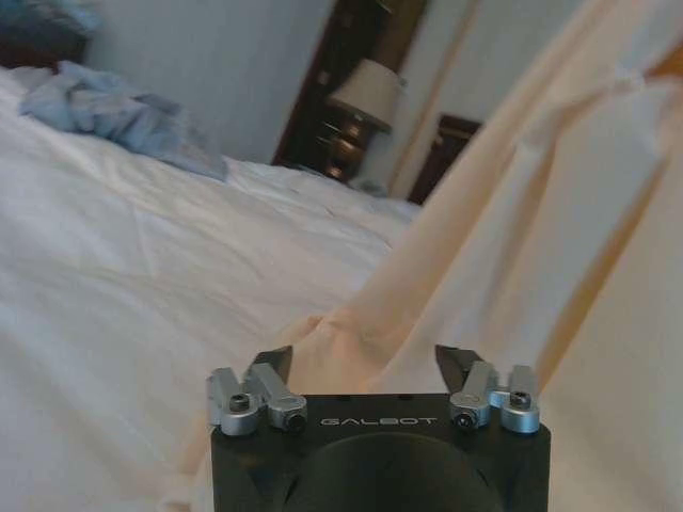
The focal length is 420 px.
Guess how far the spot at pixel 391,114 is from the lens. 248.4 centimetres
Find the depth of the spot at pixel 68,50. 226.9 centimetres
I need the actual distance from the spot at pixel 57,304 to the spot at pixel 391,114, not the on-screen one. 243.5 centimetres
Which is at a greater distance from the camera, the spot at pixel 57,304 or the spot at pixel 259,76? The spot at pixel 259,76
I want to know how far the spot at pixel 138,177 is from the camera. 62.0 centimetres
The spot at pixel 34,148 vs the spot at pixel 52,213: is the first one farther from the camera? Yes
Determine the distance from the spot at pixel 68,50 to the spot at pixel 34,148. 229.7 centimetres
